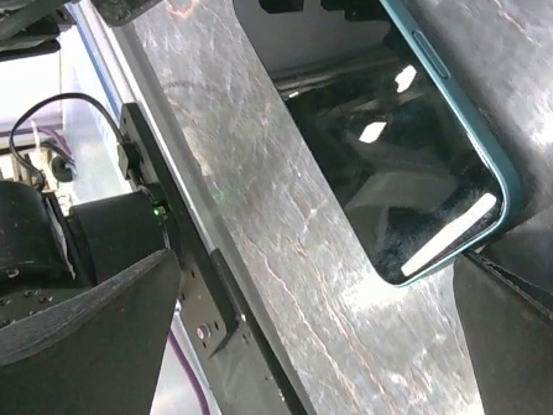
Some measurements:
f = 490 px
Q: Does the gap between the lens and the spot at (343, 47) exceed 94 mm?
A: yes
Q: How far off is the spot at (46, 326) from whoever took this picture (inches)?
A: I'd estimate 3.7 in.
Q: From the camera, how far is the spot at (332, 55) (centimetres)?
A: The spot at (332, 55) sits about 16.4 cm away.
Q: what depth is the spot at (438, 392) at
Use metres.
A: Estimated at 0.176 m.
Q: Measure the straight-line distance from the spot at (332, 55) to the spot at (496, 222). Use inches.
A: 3.1 in
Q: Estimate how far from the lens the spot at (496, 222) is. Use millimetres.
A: I'd estimate 126 mm.
